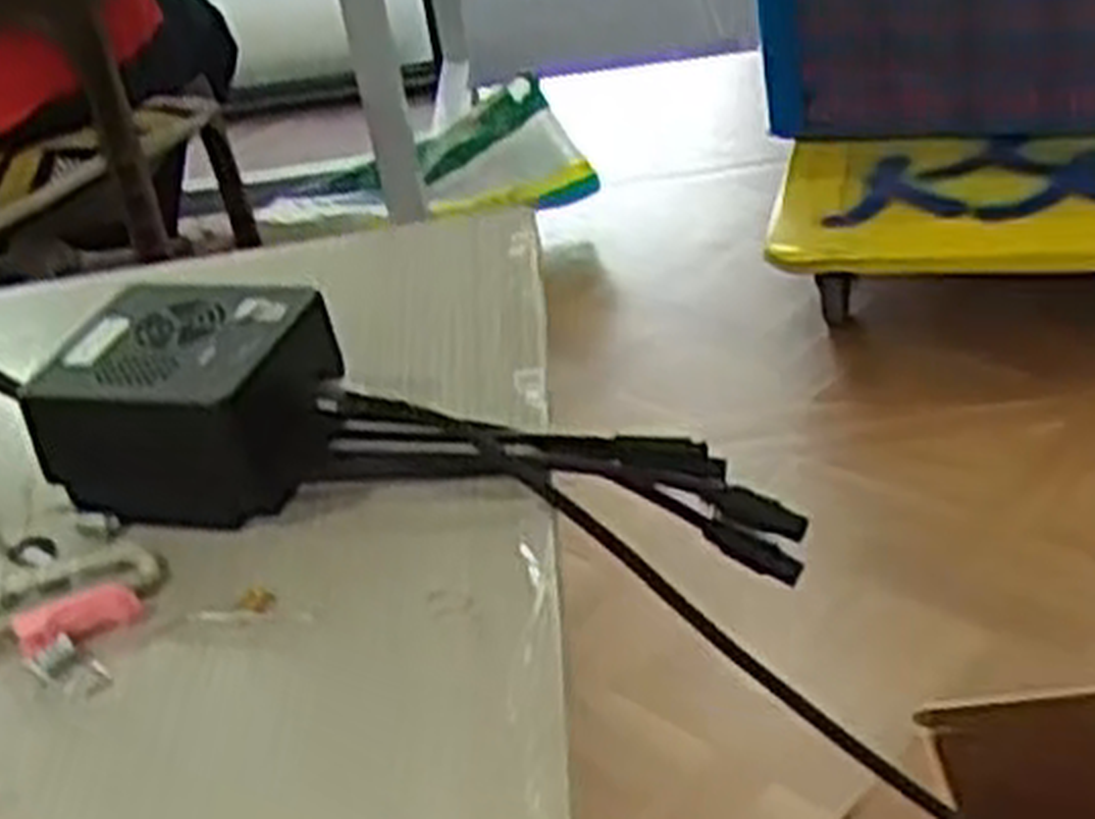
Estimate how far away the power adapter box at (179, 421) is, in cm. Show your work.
Edges: (30, 378), (339, 378)
Physical size ≈ 10.2 cm
Size in pixels = 339 - 30 = 309 px
Focal length ≈ 1560 px
Depth = focal length * physical size / size in pixels = 1560 * 10.2 / 309 = 51.5 cm
